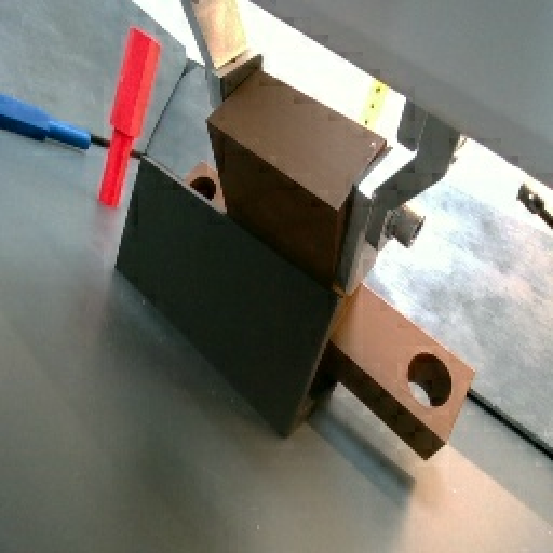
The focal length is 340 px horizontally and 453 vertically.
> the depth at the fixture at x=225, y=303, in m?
0.152m
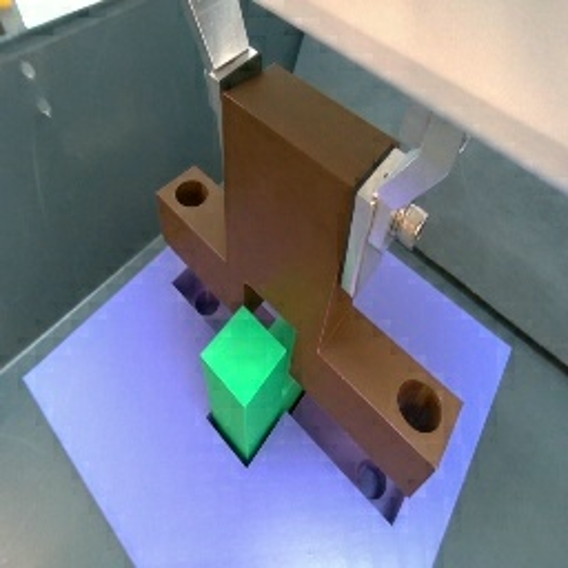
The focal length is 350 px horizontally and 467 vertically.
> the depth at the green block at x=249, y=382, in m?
0.161m
